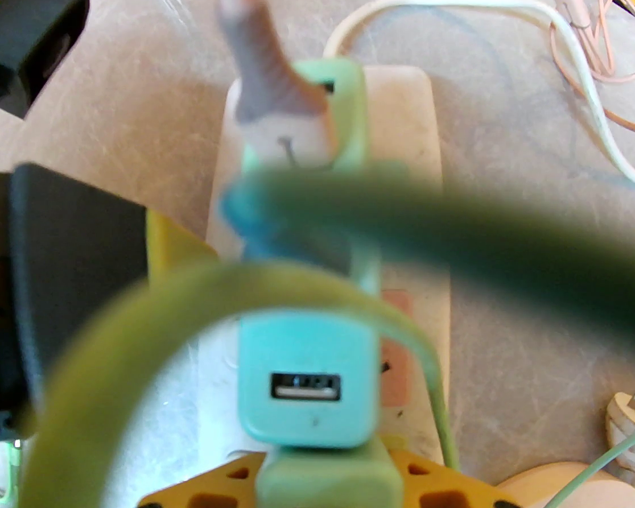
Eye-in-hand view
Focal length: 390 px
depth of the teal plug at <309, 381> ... 7 cm
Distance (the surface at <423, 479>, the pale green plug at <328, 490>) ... 3 cm
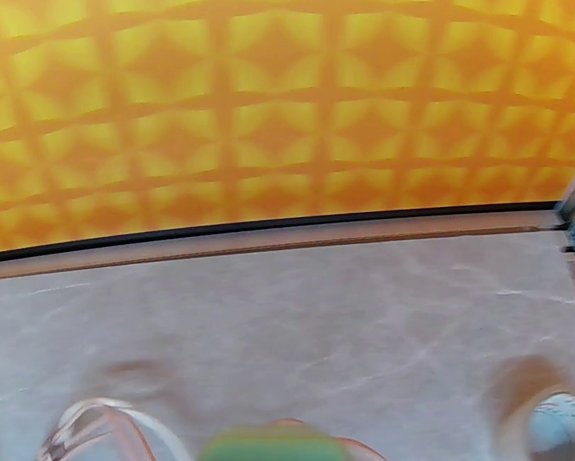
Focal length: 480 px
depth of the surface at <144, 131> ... 35 cm
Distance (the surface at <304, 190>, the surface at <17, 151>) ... 25 cm
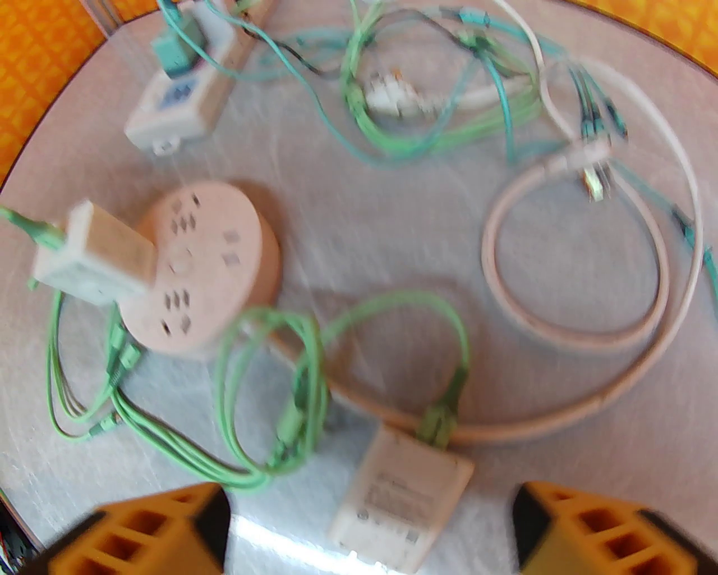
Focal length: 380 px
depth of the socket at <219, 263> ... 18 cm
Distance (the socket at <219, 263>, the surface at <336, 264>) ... 6 cm
